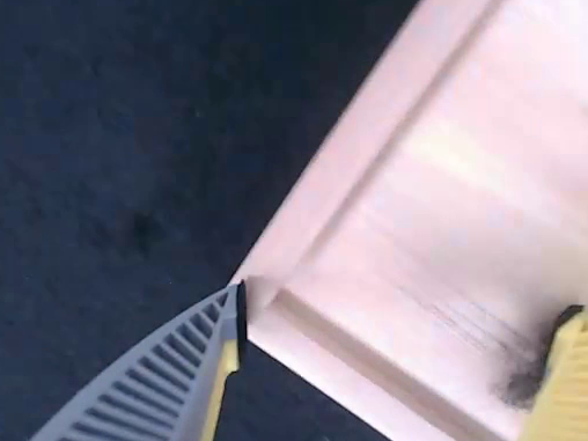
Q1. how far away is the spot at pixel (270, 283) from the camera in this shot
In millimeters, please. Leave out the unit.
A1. 123

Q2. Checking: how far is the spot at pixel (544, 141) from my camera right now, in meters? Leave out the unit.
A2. 0.110

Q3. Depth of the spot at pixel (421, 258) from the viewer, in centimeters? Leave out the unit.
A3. 12.0

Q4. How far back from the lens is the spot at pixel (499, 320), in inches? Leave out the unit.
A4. 4.8

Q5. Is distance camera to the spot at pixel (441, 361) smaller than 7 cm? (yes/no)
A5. no

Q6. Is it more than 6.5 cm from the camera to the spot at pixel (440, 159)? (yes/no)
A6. yes

